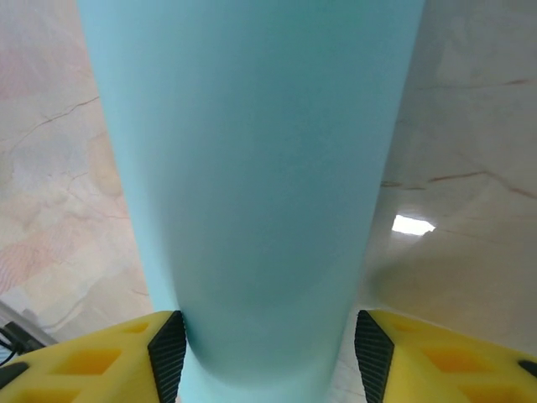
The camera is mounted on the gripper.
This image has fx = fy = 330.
Along the hand's own axes, what displacement gets it to the sheet located at (251,168), in m? Roughly is fine. Answer: 0.00 to the left, then 0.05 up, then 0.01 back
